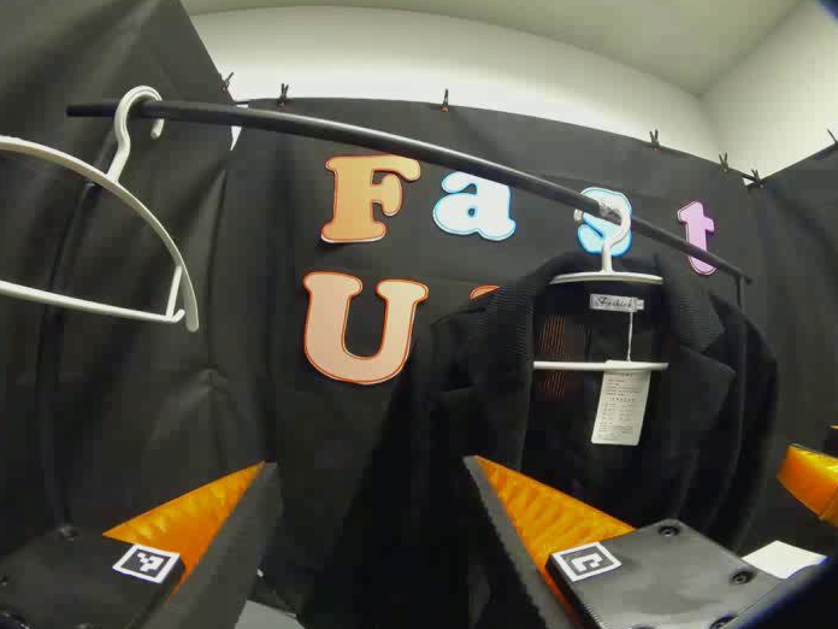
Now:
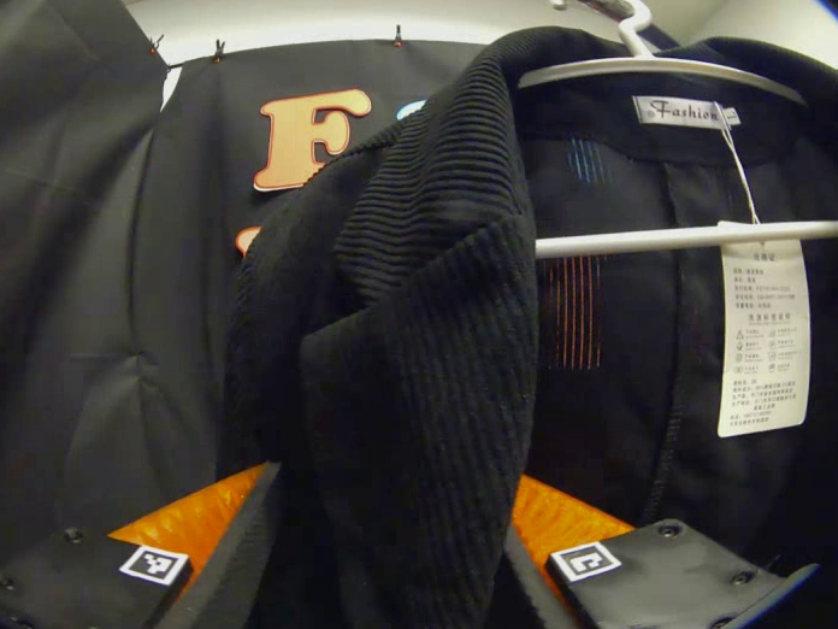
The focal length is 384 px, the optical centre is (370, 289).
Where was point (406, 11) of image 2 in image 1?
[452, 64]
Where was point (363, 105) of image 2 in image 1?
[413, 171]
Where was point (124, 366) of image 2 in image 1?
[200, 377]
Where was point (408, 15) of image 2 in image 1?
[454, 69]
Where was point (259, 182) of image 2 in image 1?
[326, 233]
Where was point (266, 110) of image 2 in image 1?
[331, 165]
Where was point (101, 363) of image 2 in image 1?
[180, 373]
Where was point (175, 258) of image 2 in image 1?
[247, 288]
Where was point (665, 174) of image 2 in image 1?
[592, 334]
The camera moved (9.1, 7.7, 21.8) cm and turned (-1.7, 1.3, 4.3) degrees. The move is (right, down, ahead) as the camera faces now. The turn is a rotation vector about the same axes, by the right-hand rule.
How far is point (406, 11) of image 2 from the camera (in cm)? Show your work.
Match in image 1: (452, 64)
Lens distortion: too large to triangulate
Depth: about 127.0 cm
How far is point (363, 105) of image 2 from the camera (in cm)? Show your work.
Match in image 1: (413, 171)
Lens distortion: too large to triangulate
Depth: about 84.7 cm
